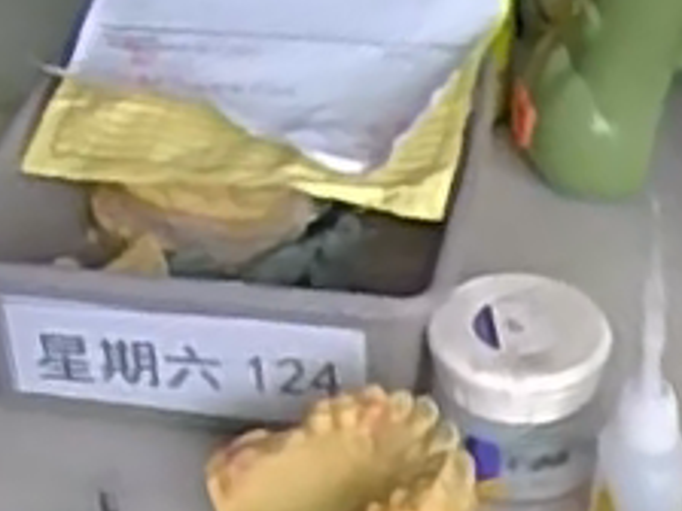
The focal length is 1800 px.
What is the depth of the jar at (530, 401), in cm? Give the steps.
Edge pixels: (519, 272), (519, 503)
Real span ≈ 6.6 cm
Span in pixels = 503 - 272 = 231 px
Distance from the camera = focal length · real span / span in pixels = 1800 · 6.6 / 231 = 51.4 cm
